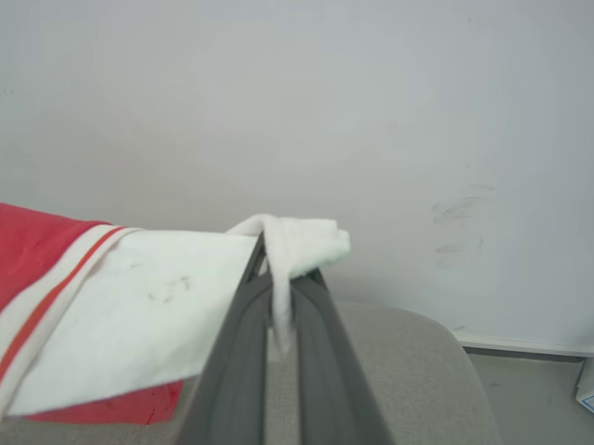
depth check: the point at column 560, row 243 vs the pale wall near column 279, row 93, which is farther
The point at column 560, row 243
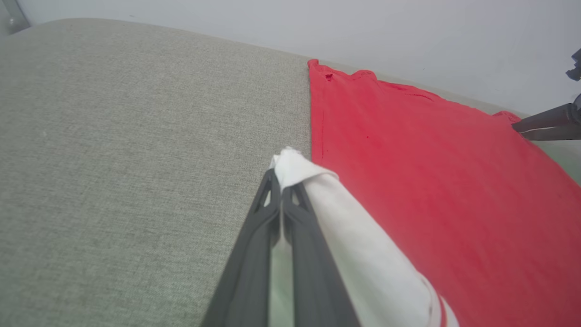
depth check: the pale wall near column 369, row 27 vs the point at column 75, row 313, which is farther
The pale wall near column 369, row 27
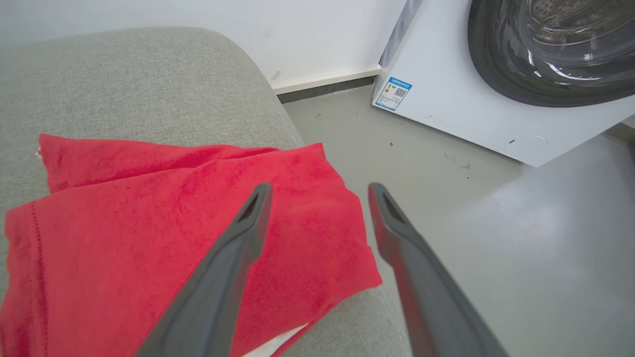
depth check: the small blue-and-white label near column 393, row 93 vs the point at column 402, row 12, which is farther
The small blue-and-white label near column 393, row 93
